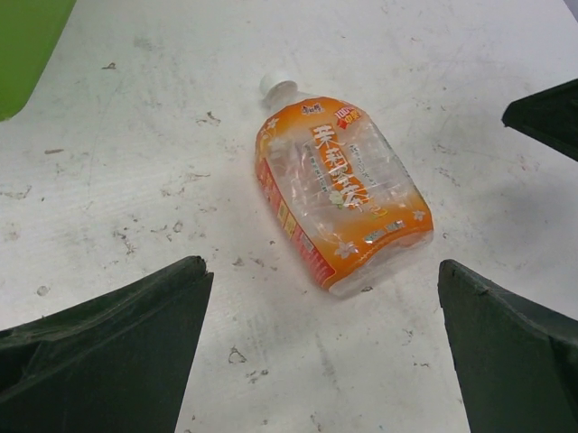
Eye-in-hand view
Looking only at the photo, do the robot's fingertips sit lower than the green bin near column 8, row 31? yes
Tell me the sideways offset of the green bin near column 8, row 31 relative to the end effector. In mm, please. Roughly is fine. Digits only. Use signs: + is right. -221
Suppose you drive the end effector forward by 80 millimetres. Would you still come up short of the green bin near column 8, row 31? yes
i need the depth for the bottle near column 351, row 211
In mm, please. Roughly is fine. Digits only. 289
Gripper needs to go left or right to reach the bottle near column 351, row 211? right
